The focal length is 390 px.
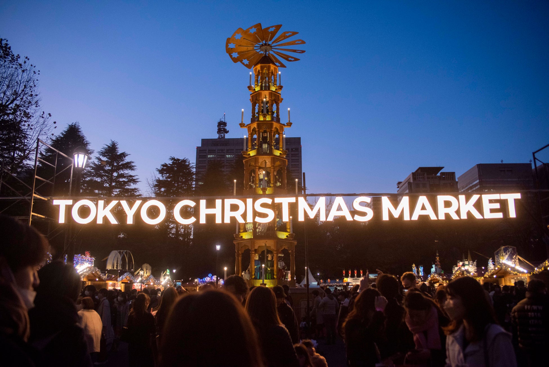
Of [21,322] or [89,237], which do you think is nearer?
[21,322]

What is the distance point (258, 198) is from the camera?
1434cm

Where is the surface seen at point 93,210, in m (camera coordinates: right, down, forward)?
(-6.68, 0.98, 14.47)

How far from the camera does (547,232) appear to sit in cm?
1462

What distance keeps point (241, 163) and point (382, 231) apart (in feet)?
66.5

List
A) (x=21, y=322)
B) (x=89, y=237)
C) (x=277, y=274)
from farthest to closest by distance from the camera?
(x=89, y=237) > (x=277, y=274) > (x=21, y=322)

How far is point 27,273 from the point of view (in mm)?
2043

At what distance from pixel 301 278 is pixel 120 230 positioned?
21911 millimetres

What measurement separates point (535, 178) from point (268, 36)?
49.6ft

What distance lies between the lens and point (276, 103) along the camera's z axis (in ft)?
75.3

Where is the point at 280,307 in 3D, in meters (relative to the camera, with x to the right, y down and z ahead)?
(0.10, 2.24, 7.10)

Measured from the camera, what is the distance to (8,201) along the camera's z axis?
1039 inches

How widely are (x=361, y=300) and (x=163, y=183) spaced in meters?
48.8

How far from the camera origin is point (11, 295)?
5.95 ft

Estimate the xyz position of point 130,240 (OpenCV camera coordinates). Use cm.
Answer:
(-1630, 647, 4428)

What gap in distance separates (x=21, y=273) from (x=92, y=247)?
150 feet

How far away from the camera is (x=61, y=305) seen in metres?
2.57

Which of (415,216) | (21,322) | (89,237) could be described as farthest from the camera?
(89,237)

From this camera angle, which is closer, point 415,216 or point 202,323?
point 202,323

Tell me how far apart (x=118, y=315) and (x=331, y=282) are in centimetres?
2541

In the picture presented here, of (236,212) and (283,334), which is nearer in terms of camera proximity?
(283,334)

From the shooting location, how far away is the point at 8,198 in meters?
13.4

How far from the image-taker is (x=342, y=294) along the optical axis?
14969 mm
